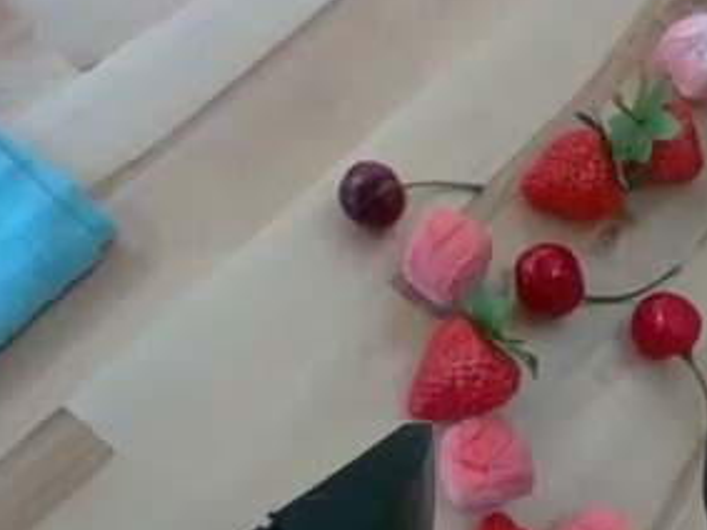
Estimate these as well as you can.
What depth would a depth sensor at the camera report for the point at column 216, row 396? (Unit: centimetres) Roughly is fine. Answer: Depth: 26 cm.
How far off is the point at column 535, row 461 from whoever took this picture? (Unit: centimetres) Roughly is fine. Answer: About 25 cm.
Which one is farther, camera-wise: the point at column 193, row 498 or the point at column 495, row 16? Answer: The point at column 495, row 16 is the more distant one.
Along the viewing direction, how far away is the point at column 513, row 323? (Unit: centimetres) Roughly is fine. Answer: 28 cm.
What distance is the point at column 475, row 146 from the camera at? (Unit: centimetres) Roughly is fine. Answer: 31 cm from the camera.
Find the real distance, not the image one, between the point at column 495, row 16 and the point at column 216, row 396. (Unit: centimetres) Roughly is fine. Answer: approx 19 cm
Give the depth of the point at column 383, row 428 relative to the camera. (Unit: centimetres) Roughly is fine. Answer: About 26 cm.
